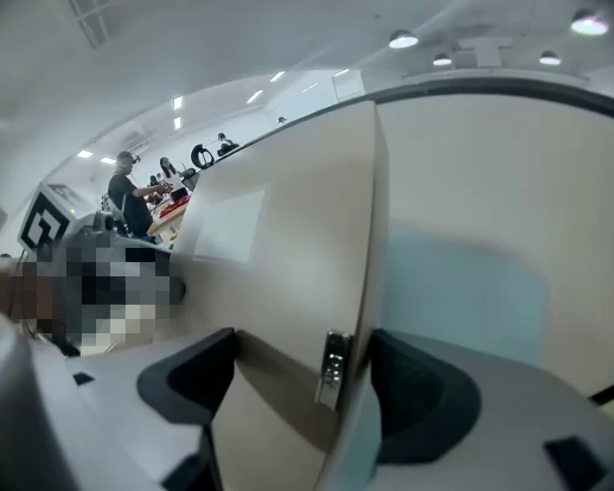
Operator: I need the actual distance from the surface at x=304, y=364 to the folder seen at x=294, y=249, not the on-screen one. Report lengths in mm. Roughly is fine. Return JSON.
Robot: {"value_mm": 50}
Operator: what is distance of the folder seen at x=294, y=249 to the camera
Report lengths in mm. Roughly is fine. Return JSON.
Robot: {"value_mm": 83}
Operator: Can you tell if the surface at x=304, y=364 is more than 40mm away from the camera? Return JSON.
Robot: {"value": true}
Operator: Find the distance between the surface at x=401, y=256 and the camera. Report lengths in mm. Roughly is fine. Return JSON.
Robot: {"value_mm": 301}
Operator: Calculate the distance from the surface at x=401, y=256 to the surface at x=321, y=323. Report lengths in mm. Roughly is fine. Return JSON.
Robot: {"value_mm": 286}
